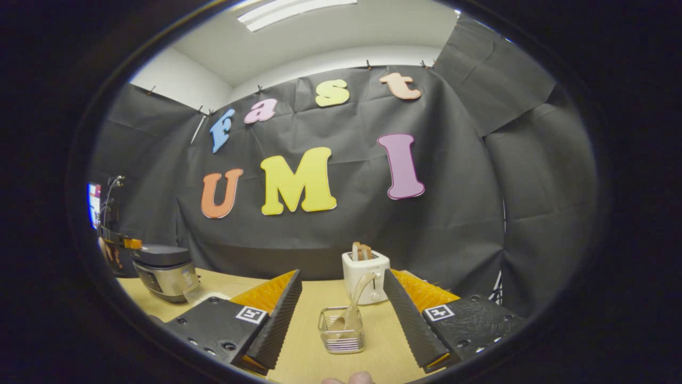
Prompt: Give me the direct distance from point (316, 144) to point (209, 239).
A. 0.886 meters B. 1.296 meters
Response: A

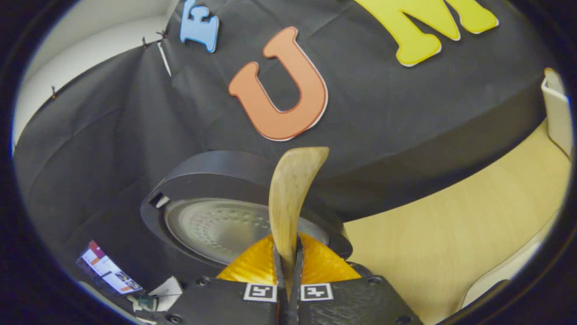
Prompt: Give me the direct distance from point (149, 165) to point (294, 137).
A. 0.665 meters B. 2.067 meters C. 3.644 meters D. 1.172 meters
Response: A

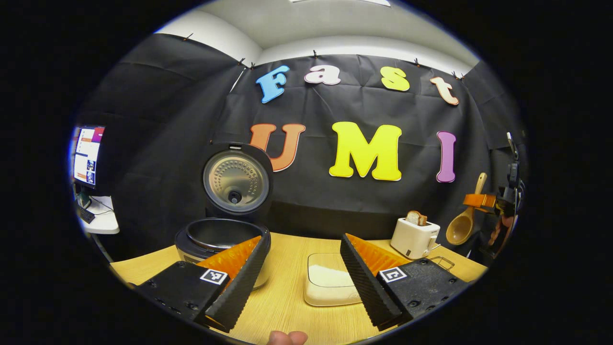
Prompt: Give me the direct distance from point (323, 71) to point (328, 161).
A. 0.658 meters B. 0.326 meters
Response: A

